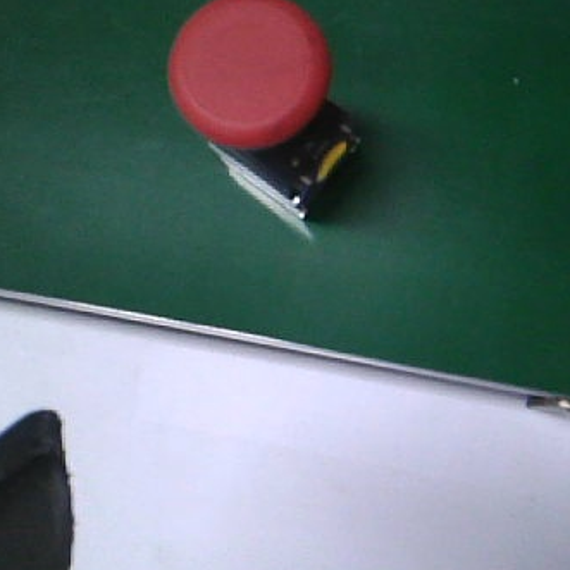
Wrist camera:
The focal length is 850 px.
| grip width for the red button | 4 cm |
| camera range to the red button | 20 cm |
